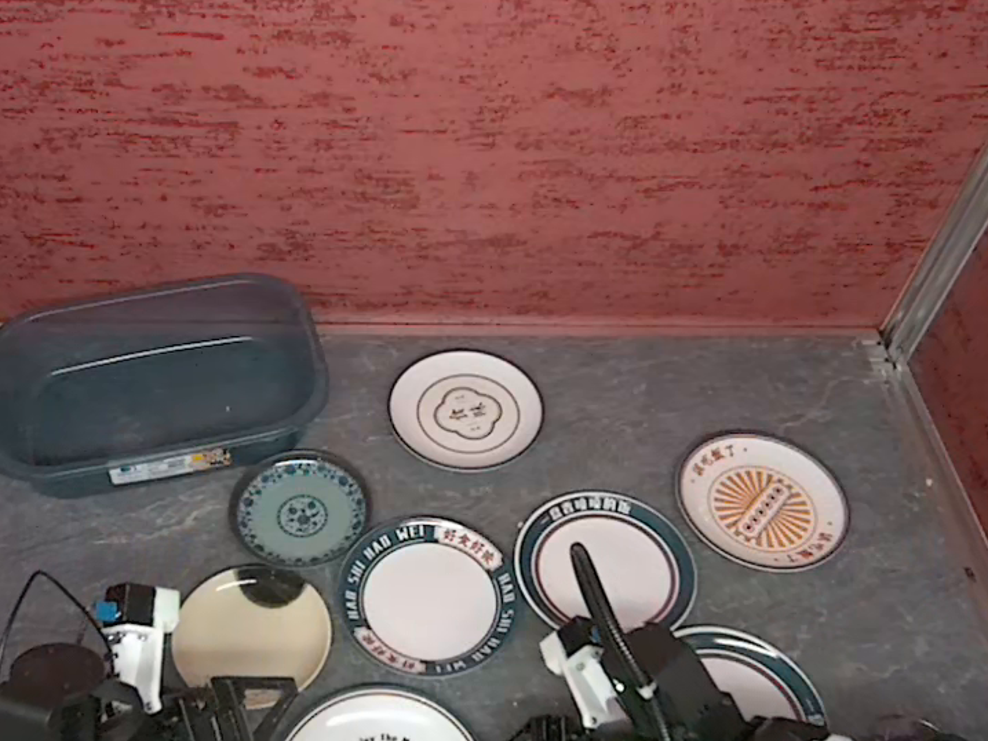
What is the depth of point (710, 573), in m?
1.024
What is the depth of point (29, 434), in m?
1.131
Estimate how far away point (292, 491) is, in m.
1.087
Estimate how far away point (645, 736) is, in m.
0.717
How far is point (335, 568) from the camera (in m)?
1.006
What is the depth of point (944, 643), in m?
0.984
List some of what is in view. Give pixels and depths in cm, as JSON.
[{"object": "white plate flower outline", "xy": [466, 409], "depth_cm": 116.2}, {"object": "white plate orange sunburst", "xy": [766, 500], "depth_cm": 108.4}, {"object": "small teal patterned plate", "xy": [298, 507], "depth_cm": 107.5}, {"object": "blue translucent plastic bin", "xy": [75, 394], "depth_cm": 118.4}, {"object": "white plate green HAO SHI rim", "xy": [420, 597], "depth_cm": 100.4}]
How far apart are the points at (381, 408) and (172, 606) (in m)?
0.473
